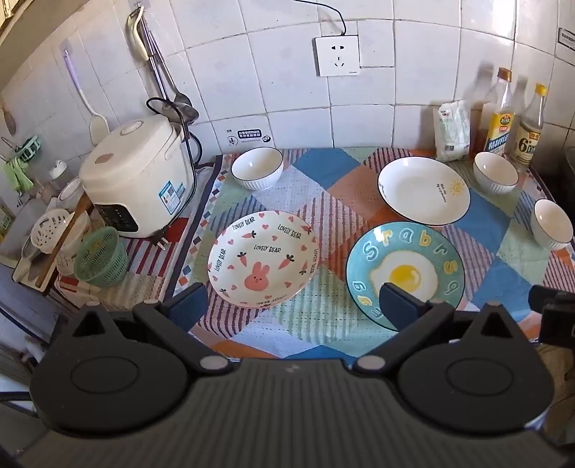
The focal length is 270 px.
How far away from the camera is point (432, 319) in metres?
0.076

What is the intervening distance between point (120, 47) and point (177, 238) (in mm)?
509

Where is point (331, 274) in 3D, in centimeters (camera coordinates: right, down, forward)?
(7.0, 8.7, 44.2)

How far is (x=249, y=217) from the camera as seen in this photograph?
518mm

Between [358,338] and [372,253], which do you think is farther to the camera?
[372,253]

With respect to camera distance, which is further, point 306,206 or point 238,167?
point 238,167

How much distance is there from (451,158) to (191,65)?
0.652 metres

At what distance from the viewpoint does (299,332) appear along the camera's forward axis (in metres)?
0.391

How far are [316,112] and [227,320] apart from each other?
481mm

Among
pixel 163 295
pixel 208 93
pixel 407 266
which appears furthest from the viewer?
pixel 208 93

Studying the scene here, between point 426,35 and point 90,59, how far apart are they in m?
0.828

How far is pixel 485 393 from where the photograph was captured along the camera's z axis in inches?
1.55

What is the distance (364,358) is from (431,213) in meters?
0.495

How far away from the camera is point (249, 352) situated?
17.78 inches

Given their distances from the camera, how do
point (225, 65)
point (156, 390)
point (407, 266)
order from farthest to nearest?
point (225, 65)
point (407, 266)
point (156, 390)

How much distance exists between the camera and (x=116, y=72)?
0.513 meters

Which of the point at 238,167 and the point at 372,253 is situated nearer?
the point at 372,253

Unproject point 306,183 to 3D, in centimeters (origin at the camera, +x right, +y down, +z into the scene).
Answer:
(3.7, -8.7, 59.6)

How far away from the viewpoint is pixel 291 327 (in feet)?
1.297

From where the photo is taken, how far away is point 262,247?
1.628ft

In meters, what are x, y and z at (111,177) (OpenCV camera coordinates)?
(-0.340, -0.086, 0.424)

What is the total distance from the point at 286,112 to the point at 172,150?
27.6cm

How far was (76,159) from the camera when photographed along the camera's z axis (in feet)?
2.483
